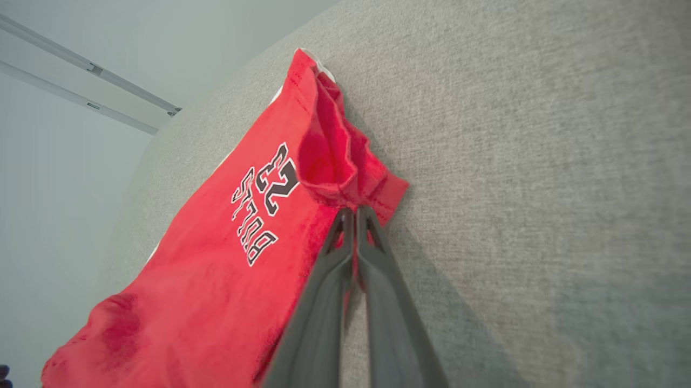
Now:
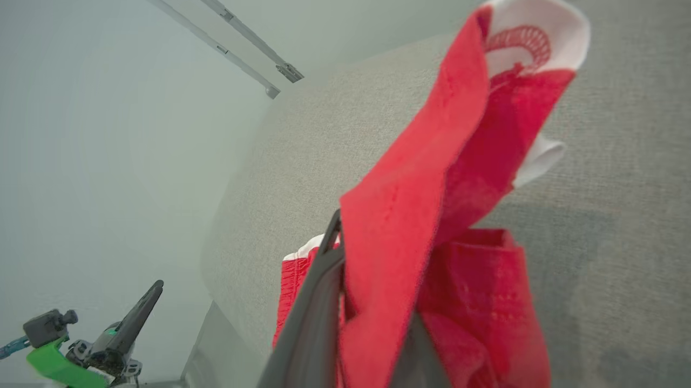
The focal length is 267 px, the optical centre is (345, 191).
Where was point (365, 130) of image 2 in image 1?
[215, 158]
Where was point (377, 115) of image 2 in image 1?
[225, 137]
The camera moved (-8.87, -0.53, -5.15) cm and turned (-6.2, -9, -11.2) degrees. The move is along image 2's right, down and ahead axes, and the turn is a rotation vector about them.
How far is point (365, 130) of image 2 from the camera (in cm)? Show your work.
Same point in image 1: (215, 158)
Lens distortion: small
Corrected for the turn = (215, 158) rotated by (6.2, 9, 11.2) degrees = (272, 111)
Disparity in x = 272 - 365 = -93 px
Pixels from centre = 272 - 345 = -73 px
Depth = (focal length * move right - pixels from centre * move ahead) / disparity = (267 * (-8.87) - (-73) * (-5.15)) / (-93) = (-2368.29 - 375.95) / (-93) = -2744.24 / (-93) = 29.5 cm
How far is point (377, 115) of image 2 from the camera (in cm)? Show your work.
Same point in image 1: (225, 137)
Lens distortion: small
Corrected for the turn = (225, 137) rotated by (6.2, 9, 11.2) degrees = (284, 92)
Disparity in x = 284 - 377 = -93 px
Pixels from centre = 284 - 345 = -61 px
Depth = (focal length * move right - pixels from centre * move ahead) / disparity = (267 * (-8.87) - (-61) * (-5.15)) / (-93) = (-2368.29 - 314.15) / (-93) = -2682.44 / (-93) = 28.8 cm
